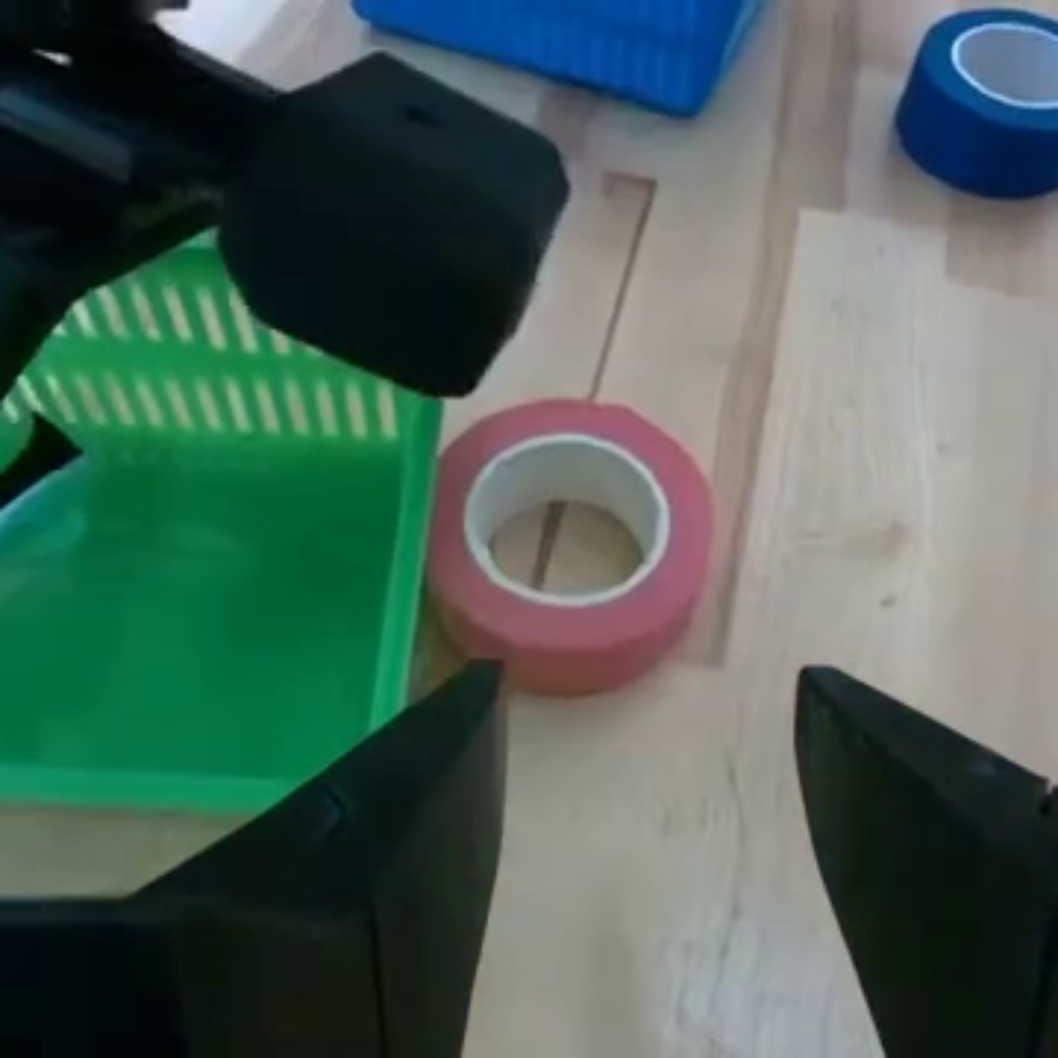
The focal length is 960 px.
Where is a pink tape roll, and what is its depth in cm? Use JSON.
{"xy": [562, 451], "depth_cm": 21.2}
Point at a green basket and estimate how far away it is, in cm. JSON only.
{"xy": [151, 662], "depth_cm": 20.4}
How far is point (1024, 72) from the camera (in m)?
0.300
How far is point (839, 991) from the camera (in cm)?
17.7
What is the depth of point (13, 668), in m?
0.203
